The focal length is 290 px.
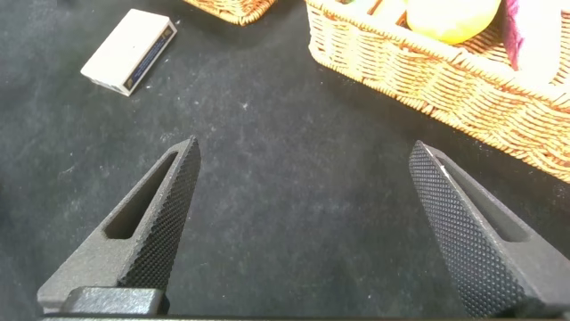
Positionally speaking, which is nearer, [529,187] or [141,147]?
[529,187]

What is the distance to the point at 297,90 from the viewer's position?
0.867 ft

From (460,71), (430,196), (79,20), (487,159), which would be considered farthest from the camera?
(79,20)

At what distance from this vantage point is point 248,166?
244 mm

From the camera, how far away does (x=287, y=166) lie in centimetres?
23.7

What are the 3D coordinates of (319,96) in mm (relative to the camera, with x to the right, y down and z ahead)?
(32, -59, 257)

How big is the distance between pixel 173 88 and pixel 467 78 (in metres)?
0.26

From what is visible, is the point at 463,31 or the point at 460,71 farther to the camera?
the point at 463,31

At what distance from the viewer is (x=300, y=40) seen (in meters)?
0.29

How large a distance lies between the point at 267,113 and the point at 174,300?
167 millimetres

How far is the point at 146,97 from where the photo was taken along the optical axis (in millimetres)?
296

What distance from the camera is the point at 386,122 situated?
235mm

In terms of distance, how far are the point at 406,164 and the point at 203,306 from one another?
18.2cm

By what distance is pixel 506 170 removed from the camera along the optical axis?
0.20 m

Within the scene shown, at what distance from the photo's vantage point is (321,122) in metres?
0.25

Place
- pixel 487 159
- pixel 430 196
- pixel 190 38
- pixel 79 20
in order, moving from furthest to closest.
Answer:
pixel 79 20 > pixel 190 38 > pixel 487 159 > pixel 430 196

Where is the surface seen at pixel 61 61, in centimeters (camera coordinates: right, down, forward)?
(-27.2, -12.4, 35.1)

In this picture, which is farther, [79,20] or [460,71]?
[79,20]

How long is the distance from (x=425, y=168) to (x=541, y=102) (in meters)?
0.10

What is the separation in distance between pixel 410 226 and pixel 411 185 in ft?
0.10

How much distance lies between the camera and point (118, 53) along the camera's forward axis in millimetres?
305

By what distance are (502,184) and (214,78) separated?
0.26 m

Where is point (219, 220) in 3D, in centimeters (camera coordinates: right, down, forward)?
(-5.0, 4.5, 23.0)
